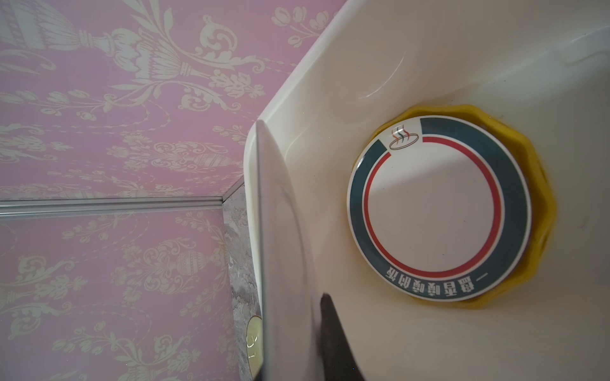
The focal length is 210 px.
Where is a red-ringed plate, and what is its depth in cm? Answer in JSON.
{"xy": [435, 211], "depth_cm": 23.0}
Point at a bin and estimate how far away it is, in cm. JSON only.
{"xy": [380, 66], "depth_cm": 17.6}
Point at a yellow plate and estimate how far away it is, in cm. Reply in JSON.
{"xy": [542, 204], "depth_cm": 16.4}
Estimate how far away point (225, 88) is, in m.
0.363
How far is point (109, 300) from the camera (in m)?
0.621
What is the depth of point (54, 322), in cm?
54.9
